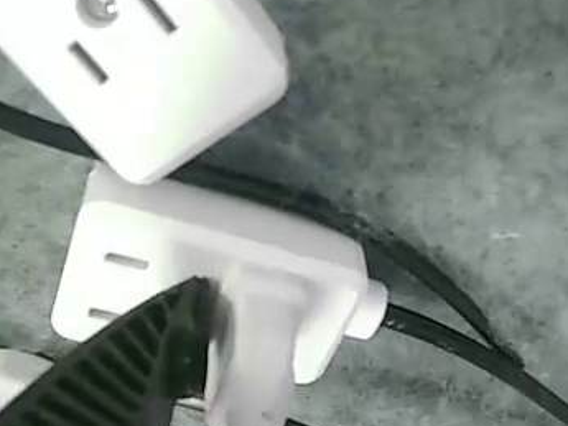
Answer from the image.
Seen from the camera, pixel [104, 247] lies at a depth of 12.7 cm.
Measured from the camera, pixel [246, 367] is 11.7 cm away.
Pixel [353, 398] sits deeper in the scene than pixel [186, 364], by 4.0 cm.
Comparing how far pixel [307, 171] and pixel [308, 390] are from the camera, the farther is pixel [308, 390].
